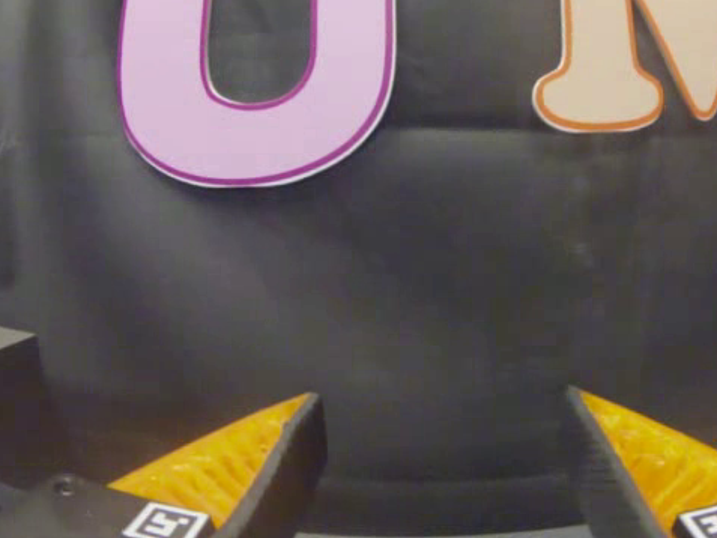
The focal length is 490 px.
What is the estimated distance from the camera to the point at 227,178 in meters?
0.373

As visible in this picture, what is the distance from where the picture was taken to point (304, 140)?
0.354 metres

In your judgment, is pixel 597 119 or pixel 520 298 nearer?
pixel 597 119

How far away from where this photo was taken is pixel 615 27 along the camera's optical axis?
0.288 metres

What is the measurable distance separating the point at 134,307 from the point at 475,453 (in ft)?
1.102

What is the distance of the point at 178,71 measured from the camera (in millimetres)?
361

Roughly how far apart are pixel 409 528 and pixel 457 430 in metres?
0.154

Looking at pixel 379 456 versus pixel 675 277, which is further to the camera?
pixel 379 456

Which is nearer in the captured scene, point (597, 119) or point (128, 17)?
point (597, 119)

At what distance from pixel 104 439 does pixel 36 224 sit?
273mm

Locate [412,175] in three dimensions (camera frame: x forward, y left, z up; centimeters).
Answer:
(34.7, -3.8, 7.7)

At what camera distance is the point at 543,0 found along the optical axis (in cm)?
29.4

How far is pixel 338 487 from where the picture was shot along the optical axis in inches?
17.04

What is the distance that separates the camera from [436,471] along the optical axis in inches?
16.18

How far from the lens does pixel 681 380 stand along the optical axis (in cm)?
35.4

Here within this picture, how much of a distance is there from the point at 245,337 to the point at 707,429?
0.434 metres

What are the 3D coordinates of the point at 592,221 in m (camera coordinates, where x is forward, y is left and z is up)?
(0.333, -0.172, 0.038)

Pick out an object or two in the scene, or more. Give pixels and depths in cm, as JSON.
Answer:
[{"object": "wall", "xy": [448, 281], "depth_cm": 36.3}]
